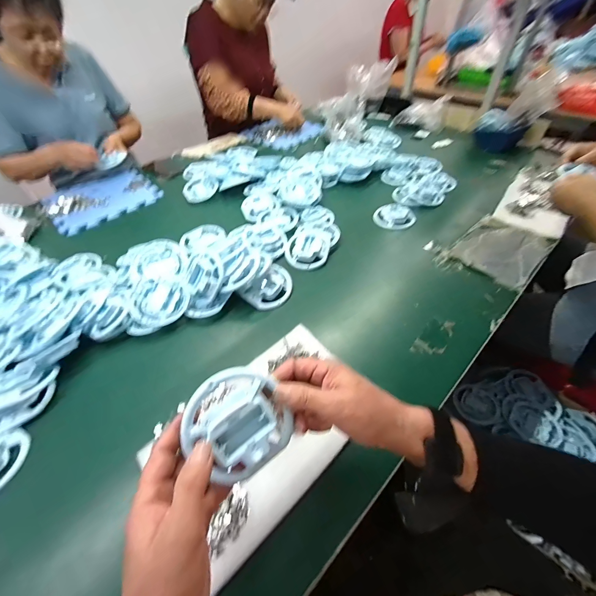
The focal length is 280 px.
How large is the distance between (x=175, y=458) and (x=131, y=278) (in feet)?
1.389

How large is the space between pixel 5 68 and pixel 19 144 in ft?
0.672

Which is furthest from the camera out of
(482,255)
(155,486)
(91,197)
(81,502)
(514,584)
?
(91,197)

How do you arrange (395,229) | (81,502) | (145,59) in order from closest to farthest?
(81,502), (395,229), (145,59)

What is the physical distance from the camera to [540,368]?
0.794 meters

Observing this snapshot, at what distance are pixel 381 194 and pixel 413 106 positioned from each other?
0.639 meters

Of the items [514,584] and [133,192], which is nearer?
[514,584]

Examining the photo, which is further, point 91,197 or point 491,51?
point 491,51

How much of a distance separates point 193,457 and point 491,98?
143.0 cm

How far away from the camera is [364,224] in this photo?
764 millimetres

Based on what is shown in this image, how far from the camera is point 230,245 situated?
1.869 feet

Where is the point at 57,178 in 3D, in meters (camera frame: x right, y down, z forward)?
(-0.909, -0.451, 1.067)

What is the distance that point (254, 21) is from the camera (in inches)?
43.69

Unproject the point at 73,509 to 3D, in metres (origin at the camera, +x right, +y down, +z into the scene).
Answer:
(-0.311, 0.293, 0.391)

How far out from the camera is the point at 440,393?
0.449 metres

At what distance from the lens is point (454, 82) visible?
1.654m

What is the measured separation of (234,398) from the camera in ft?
0.878

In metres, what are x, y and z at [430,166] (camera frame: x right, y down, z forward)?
(0.441, -0.436, 0.936)

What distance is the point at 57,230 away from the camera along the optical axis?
2.601 feet

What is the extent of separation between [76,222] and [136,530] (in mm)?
886

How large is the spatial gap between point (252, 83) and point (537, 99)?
1063 mm

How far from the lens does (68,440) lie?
43.4 centimetres

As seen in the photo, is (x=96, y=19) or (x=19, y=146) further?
(x=96, y=19)
